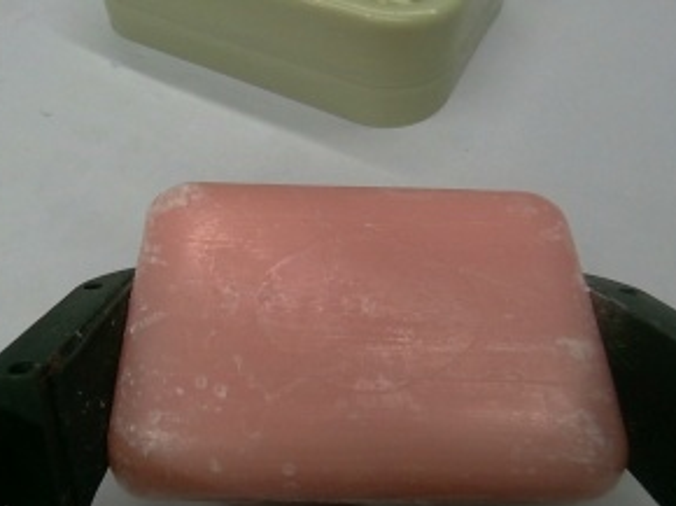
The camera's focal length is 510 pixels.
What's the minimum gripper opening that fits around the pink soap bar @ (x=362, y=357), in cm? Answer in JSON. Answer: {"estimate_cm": 4.8}
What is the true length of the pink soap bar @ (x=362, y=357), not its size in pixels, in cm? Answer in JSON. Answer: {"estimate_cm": 7.0}
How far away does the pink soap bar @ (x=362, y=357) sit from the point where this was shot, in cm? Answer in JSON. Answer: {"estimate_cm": 7.1}
